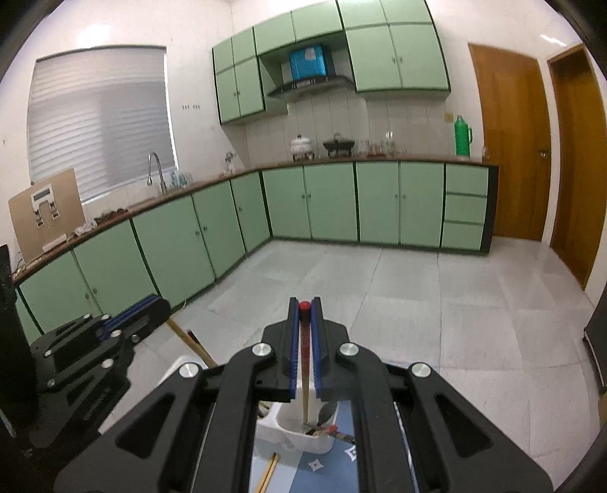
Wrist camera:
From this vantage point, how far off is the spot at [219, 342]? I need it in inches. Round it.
47
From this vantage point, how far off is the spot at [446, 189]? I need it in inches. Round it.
59
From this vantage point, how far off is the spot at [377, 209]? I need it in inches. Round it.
73
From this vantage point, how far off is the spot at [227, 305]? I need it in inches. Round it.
59
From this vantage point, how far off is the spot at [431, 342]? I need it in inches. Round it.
38
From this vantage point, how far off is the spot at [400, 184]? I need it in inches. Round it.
66
